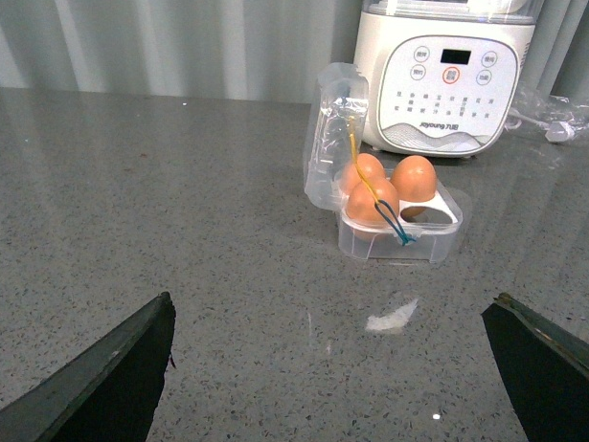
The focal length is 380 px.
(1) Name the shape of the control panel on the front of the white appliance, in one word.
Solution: Oval
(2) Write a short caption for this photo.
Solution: Eggs in a plastic container beside a kitchen appliance
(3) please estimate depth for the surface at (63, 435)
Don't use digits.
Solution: six centimetres
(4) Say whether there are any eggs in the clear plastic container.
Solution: Yes, there are.
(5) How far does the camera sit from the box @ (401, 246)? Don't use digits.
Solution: thirty-one centimetres
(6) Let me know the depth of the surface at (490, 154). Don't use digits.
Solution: fifty-five centimetres
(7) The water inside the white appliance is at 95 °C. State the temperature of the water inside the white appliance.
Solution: 95 °C
